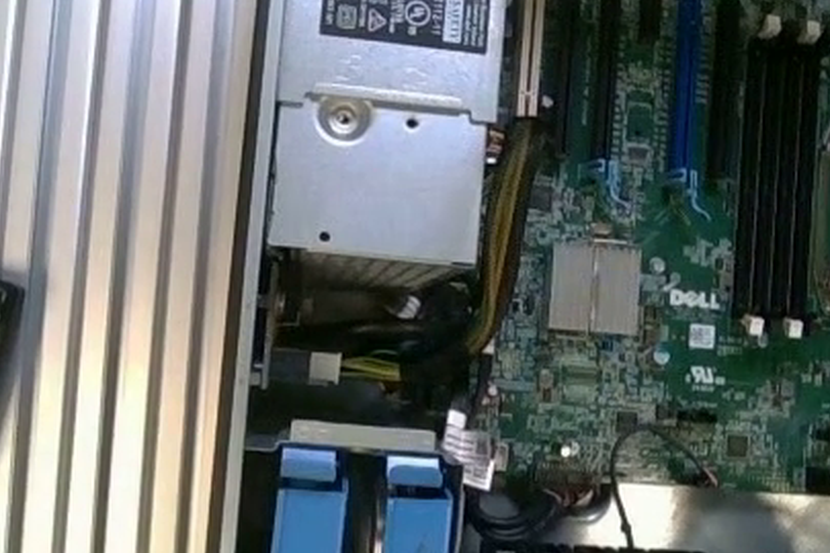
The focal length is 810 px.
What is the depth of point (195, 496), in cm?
39.6
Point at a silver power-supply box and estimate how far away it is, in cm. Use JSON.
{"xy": [392, 37], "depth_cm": 23.8}
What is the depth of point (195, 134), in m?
0.401
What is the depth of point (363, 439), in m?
0.243
